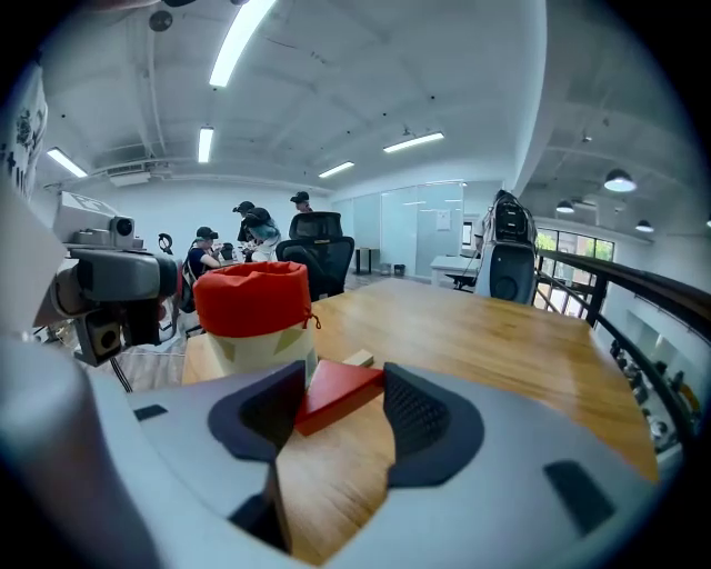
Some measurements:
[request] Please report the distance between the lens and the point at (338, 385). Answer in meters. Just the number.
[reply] 0.09
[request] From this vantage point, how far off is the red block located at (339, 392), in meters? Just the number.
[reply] 0.09
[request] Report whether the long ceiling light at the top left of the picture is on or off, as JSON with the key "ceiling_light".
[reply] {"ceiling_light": "on"}
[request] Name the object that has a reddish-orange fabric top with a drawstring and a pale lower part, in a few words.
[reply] a drawstring storage bag
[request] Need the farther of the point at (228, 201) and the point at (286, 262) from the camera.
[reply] point at (228, 201)
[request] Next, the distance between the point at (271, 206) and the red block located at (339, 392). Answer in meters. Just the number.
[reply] 5.22
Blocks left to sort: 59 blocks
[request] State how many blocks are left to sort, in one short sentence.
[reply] There are 59 blocks left to sort.
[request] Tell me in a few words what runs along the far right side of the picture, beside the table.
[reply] a dark metal railing
